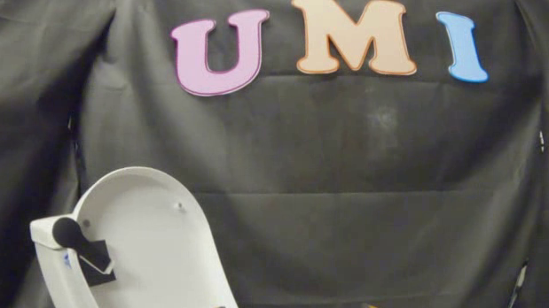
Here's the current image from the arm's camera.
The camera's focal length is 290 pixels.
the toilet lid near (151, 251) camera depth: 470 mm.
the black cloth wall near (365, 207)-the small dark fitting near (82, 246) closer to camera: The small dark fitting.
true distance point (333, 273) to the small dark fitting near (82, 246): 638 mm.
closer to camera (point (503, 267) vs point (123, 297)): Point (123, 297).
camera depth of point (489, 297): 632 mm.
est. distance the toilet lid near (151, 251) to the black cloth wall near (365, 207): 553 mm.
point-to-point distance point (489, 297)–point (435, 5): 1134 mm.
